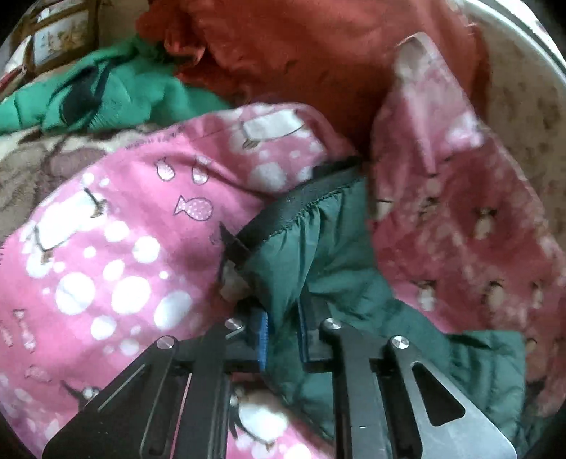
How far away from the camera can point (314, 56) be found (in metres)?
0.114

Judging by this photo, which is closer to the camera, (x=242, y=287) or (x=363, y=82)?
(x=242, y=287)

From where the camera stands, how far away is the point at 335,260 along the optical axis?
122 mm

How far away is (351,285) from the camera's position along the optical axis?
12.7cm

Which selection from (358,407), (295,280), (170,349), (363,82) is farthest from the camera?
(363,82)

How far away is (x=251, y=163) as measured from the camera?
110mm

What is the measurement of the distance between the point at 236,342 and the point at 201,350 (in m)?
0.014

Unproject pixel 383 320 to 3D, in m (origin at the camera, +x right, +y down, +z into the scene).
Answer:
(0.072, 0.065, 0.137)

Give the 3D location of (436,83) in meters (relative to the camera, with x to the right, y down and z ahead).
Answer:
(0.109, -0.104, 0.104)

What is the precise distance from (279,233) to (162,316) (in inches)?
2.68

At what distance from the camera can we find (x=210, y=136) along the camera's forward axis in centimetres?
10.3

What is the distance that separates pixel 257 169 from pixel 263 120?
27 mm

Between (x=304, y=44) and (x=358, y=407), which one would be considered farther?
(x=304, y=44)

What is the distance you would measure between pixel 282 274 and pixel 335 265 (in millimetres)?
44

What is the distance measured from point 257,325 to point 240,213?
0.056m

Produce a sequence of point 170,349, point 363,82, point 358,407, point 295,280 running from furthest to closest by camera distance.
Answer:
1. point 363,82
2. point 295,280
3. point 170,349
4. point 358,407

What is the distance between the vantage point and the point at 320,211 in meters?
0.103

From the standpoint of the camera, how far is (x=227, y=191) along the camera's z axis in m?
0.109

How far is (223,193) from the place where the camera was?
108mm

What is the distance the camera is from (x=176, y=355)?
62 mm

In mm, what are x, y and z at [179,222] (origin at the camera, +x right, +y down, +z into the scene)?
(-48, -3, 95)

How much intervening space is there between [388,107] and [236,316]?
169 millimetres

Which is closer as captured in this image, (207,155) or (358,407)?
(358,407)
